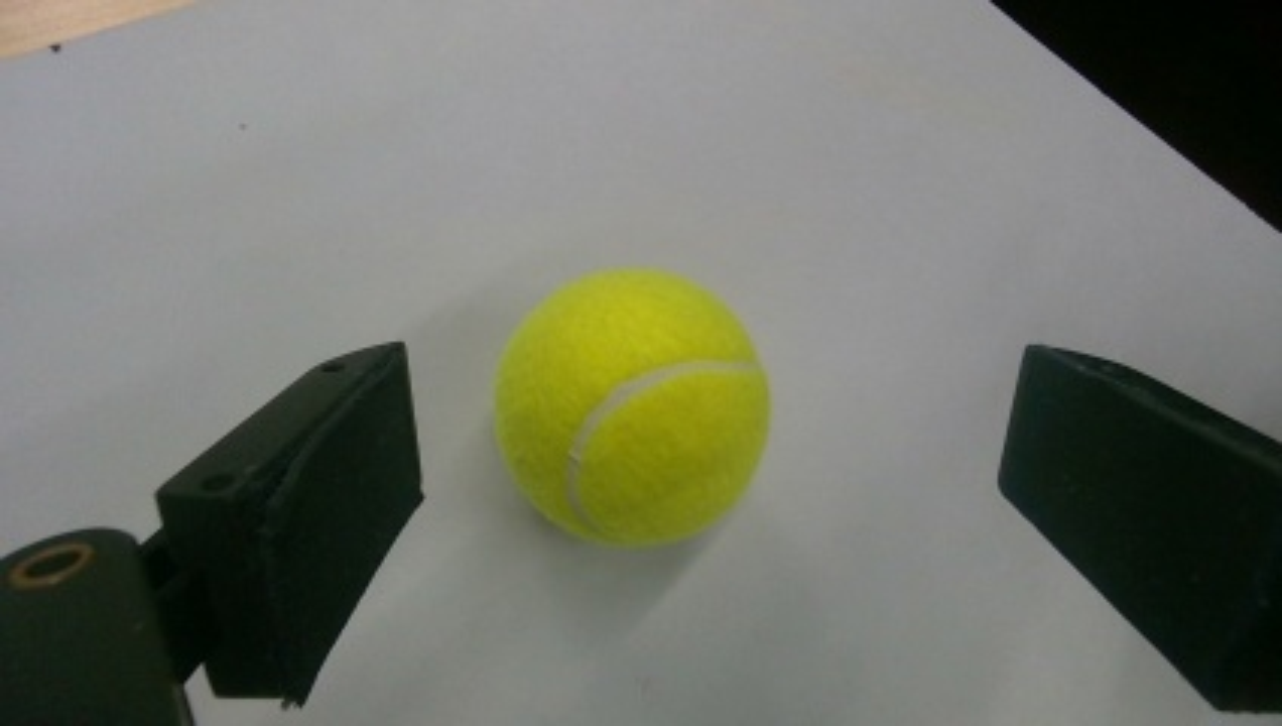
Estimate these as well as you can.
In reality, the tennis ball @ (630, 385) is 59 millimetres wide.
